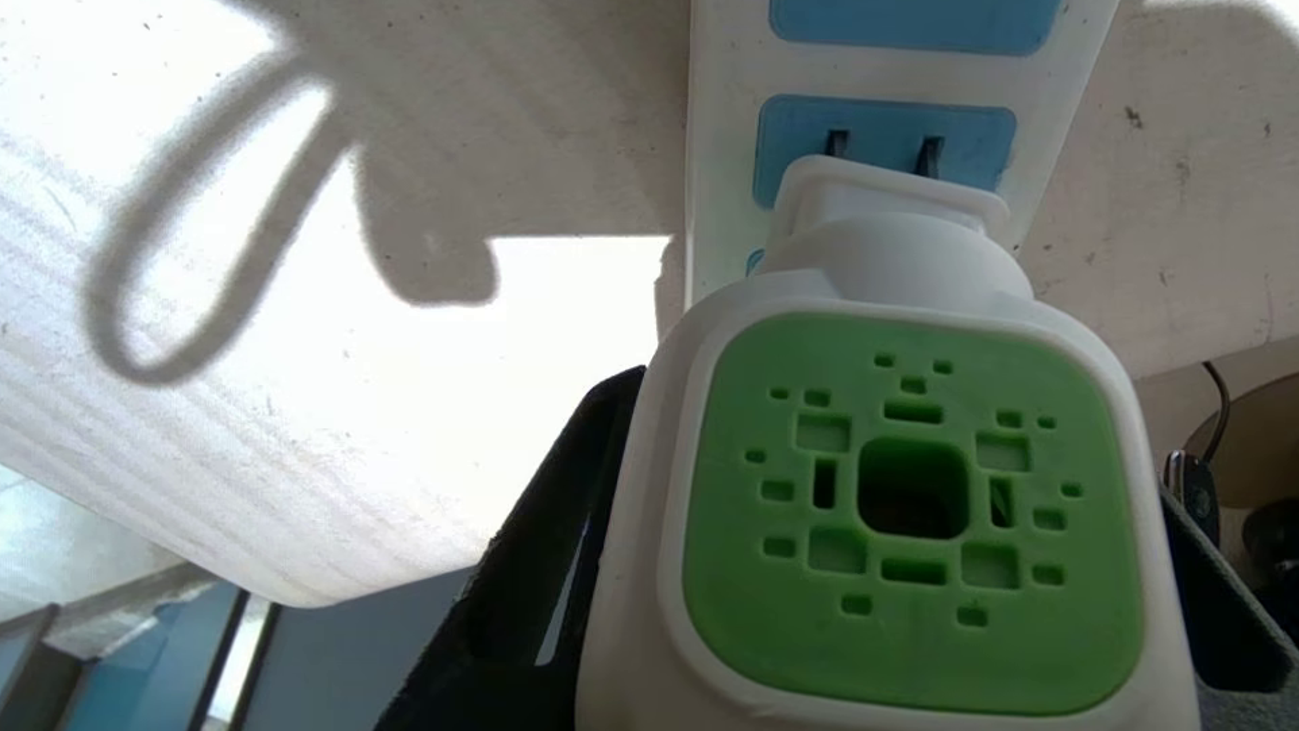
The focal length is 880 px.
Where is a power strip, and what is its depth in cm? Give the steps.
Position in the image: (727, 127)
Edge pixels: (686, 127), (1068, 127)
Size in the image = 1068 − 686 = 382 px
Physical size ≈ 6.1 cm
Depth = focal length × physical size / size in the image = 880 × 6.1 / 382 = 14.1 cm
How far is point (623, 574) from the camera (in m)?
0.077
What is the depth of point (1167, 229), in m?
0.194
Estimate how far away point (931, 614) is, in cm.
7.5
